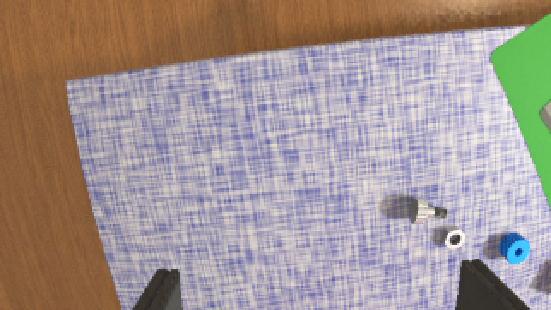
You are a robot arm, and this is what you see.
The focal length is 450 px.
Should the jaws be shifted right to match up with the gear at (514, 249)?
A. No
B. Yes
B
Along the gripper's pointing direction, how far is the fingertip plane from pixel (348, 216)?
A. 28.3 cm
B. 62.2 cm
A
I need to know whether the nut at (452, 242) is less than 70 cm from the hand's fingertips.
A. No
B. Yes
B
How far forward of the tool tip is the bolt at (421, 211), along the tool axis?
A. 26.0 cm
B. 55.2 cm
A
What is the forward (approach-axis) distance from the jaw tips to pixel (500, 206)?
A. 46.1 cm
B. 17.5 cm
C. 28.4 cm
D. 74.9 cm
C
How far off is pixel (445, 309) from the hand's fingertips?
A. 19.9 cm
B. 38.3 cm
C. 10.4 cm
B
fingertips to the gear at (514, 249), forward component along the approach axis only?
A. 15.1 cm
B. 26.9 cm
B
